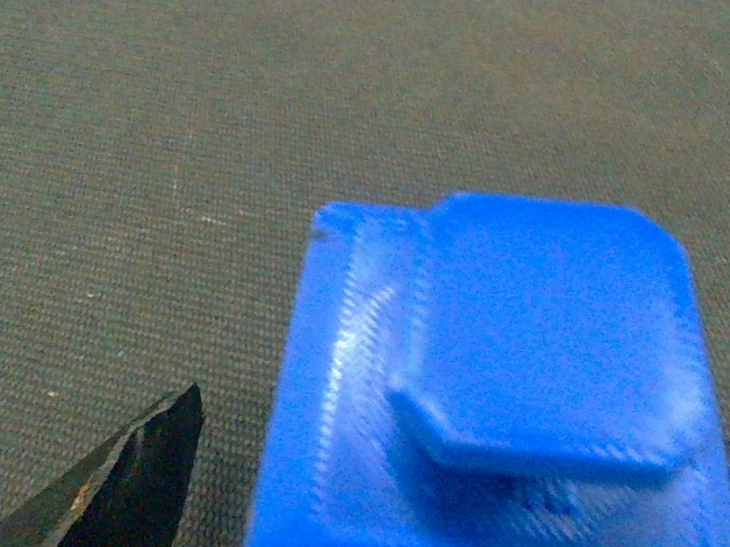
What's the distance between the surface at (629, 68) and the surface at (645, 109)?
About 0.022 meters, straight-line.

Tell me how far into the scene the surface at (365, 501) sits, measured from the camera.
Somewhere near 0.054 meters.

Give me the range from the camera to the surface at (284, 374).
The depth is 0.064 meters.

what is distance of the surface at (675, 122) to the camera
0.174 meters or so.

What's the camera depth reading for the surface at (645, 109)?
Around 0.177 meters.

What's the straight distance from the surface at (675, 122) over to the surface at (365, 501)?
Best guess: 0.174 meters.

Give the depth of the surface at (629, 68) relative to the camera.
It's roughly 0.190 meters from the lens.

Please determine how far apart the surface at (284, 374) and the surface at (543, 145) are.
Looks like 0.133 meters.

